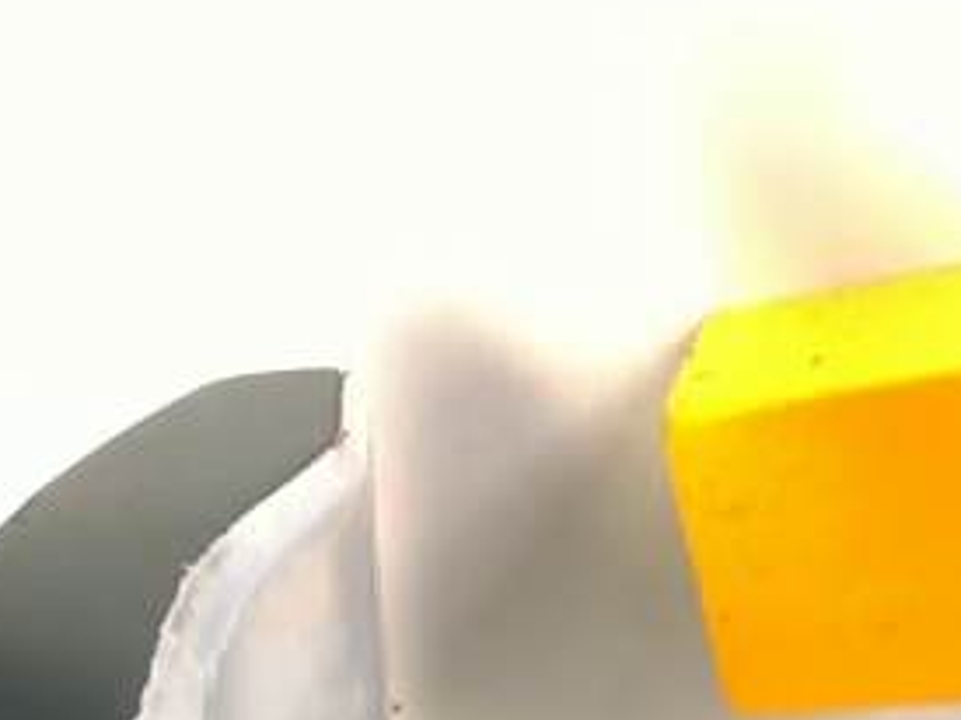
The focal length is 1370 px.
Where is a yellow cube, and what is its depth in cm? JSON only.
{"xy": [868, 438], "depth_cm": 14.3}
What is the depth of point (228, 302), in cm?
20.9
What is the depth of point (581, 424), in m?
0.197
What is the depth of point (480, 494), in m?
0.207
